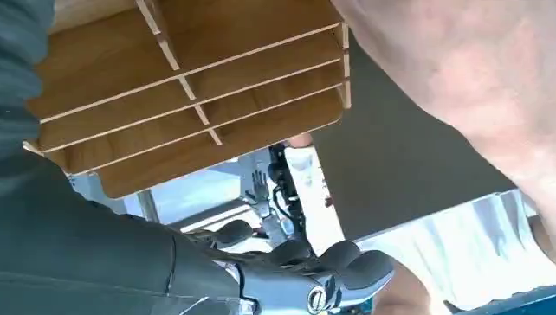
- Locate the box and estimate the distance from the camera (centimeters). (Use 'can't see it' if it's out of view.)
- column 187, row 74, 24.5 centimeters
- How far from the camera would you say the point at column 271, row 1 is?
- About 23.8 centimeters.
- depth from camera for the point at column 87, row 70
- About 23.8 centimeters.
